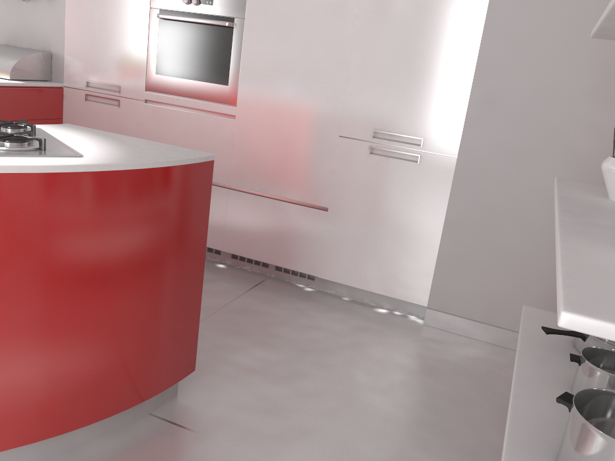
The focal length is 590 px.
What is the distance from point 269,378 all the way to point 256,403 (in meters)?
0.19

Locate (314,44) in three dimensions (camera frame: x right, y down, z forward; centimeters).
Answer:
(4, -93, 292)

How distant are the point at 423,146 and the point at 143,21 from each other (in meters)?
1.72

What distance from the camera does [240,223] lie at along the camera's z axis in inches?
130

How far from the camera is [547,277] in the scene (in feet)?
8.97

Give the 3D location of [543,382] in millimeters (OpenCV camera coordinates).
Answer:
(676, 436, 1685)

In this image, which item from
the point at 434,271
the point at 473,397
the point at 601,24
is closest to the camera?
the point at 601,24

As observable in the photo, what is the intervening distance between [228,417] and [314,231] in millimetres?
1322

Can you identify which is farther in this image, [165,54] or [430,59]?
[165,54]

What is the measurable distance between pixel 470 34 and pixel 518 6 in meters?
0.22

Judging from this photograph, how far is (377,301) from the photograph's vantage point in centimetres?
314

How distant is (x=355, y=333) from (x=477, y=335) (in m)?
0.62

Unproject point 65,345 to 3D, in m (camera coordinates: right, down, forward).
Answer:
(-0.66, 0.32, 1.60)

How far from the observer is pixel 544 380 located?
1.70 metres

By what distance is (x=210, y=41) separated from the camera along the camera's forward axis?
10.3 ft

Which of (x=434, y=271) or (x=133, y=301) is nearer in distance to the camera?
(x=133, y=301)

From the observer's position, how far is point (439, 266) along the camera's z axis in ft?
9.57

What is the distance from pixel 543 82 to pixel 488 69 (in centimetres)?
24

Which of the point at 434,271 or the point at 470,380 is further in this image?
the point at 434,271

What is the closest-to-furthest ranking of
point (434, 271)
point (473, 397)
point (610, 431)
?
point (610, 431) → point (473, 397) → point (434, 271)

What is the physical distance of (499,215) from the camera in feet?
9.04

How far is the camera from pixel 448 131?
2.76m

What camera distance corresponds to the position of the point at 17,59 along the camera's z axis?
3.35 m
